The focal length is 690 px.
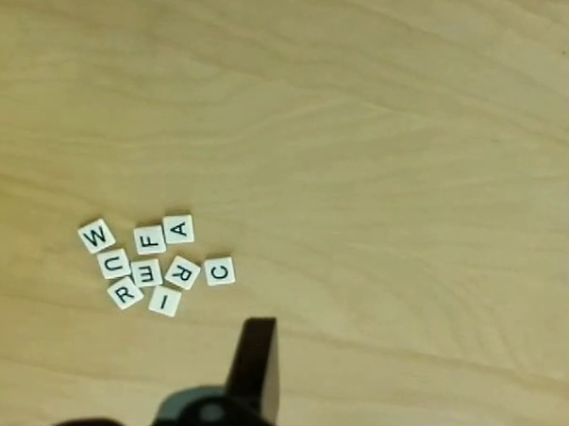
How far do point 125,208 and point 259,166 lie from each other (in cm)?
9.6

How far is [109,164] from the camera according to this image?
1.545 ft

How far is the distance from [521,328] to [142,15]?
337 millimetres

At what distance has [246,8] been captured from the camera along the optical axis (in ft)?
1.435

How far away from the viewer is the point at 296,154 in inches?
18.25

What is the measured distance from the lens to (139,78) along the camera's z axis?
0.453 metres

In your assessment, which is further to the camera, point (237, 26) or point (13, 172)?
point (13, 172)

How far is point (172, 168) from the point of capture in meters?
0.470

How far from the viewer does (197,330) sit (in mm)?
505

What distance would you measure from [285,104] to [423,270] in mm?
151

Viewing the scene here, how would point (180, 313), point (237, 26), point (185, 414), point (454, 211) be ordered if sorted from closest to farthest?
1. point (185, 414)
2. point (237, 26)
3. point (454, 211)
4. point (180, 313)

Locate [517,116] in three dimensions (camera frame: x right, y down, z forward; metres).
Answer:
(0.153, -0.063, 0.449)

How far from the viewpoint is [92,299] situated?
19.73 inches

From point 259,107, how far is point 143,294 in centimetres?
15.7

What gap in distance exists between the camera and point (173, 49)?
17.58 inches

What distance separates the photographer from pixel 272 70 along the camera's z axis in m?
0.448

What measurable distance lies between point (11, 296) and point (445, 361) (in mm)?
317

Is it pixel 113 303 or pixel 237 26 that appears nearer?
pixel 237 26

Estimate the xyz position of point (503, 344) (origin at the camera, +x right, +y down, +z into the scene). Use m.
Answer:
(0.163, 0.098, 0.500)

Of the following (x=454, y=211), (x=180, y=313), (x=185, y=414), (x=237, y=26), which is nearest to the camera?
(x=185, y=414)

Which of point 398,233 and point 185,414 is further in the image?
point 398,233

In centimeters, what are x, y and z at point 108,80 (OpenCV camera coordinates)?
(-11.0, -8.3, 45.5)

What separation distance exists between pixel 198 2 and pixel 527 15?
0.204 m
